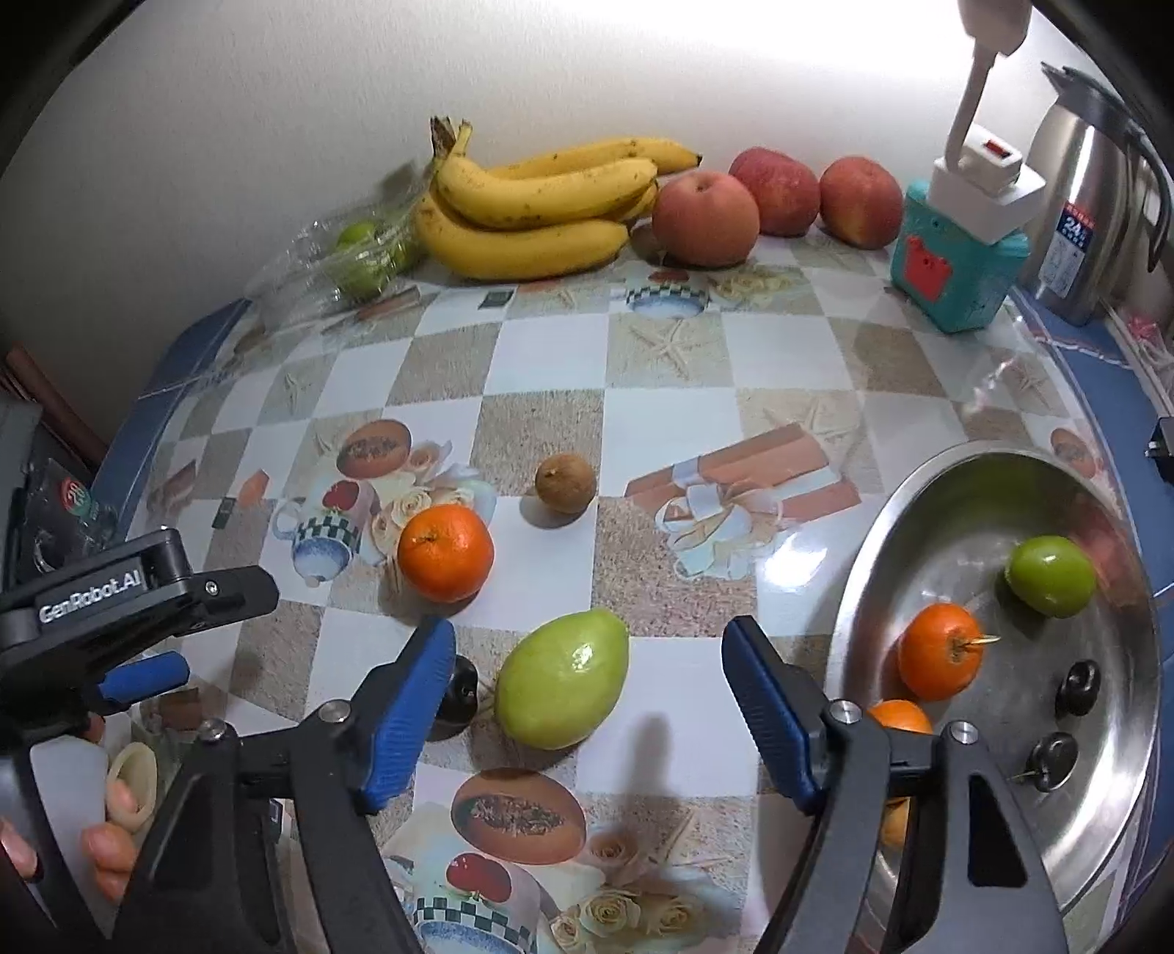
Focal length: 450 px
Question: Hey, quick one: is the green fruit at pixel (560, 680) or the small brown fruit at pixel (564, 481) the smaller object in real life?
Answer: The small brown fruit

Question: The steel bowl at pixel (943, 538) stays put; if you carried the green fruit at pixel (560, 680) there, would you move it right or left across the image?
Answer: Right

Question: To get to the steel bowl at pixel (943, 538) in this view, which way must the small brown fruit at pixel (564, 481) slide, left or right?
Answer: Right

